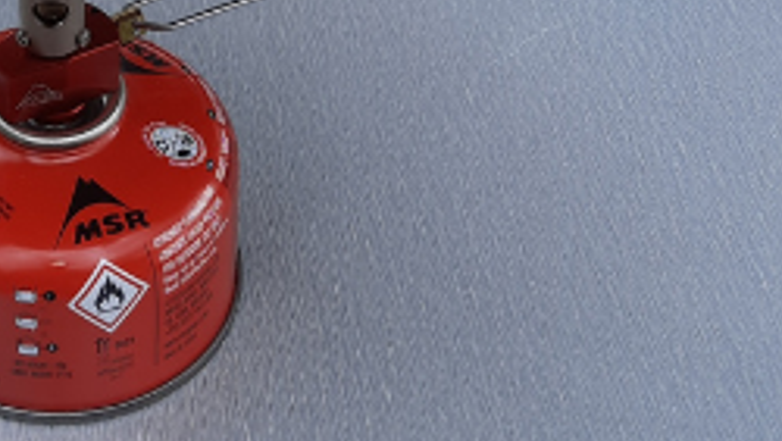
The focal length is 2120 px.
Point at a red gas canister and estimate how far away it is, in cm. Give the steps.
Location: (60, 226)
Endpoints: (70, 414), (92, 14)
Span in pixels = √((92 - 70)² + (414 - 14)²) = 401 px
Actual span ≈ 9.2 cm
Distance from the camera = focal length × actual span / span in pixels = 2120 × 9.2 / 401 = 48.6 cm
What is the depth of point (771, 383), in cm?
50.9
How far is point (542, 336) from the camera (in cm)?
52.2
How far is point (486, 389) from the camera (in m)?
0.511
